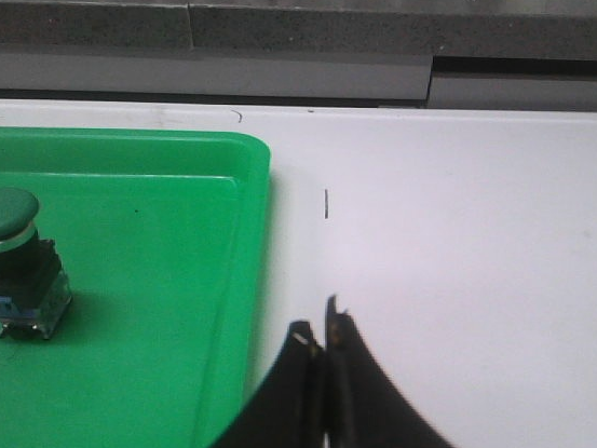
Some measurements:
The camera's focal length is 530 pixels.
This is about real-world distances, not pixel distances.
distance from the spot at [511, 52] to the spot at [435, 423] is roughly 36.4 cm
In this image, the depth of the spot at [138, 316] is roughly 30.1 cm.
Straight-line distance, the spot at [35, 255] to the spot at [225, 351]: 10.6 cm.
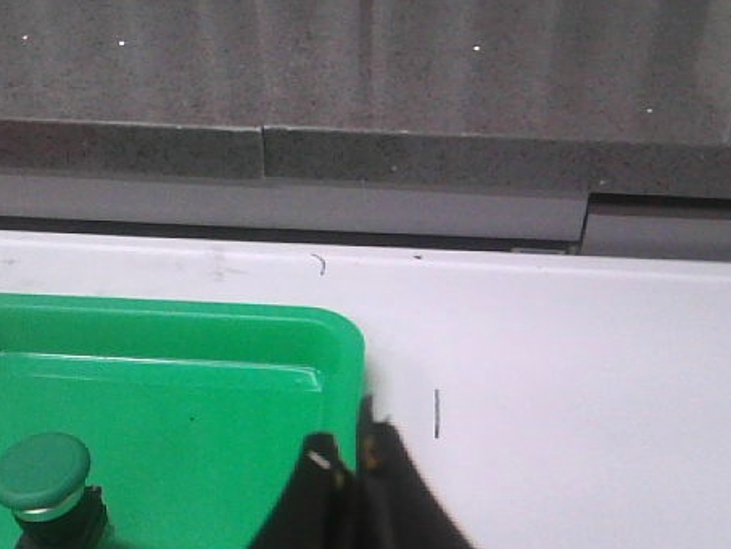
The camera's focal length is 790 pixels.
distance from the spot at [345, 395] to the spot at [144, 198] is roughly 25.4 cm
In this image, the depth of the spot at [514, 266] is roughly 57.0 cm.
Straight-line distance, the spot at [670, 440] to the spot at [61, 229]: 44.9 cm.
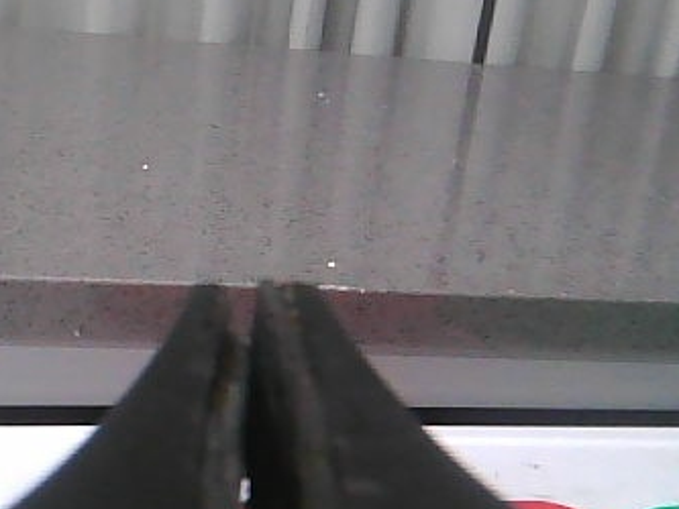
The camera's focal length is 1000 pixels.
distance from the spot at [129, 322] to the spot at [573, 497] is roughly 27.7 cm
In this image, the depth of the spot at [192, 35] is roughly 115.7 cm.
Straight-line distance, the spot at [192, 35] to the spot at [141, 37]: 6.0 cm.
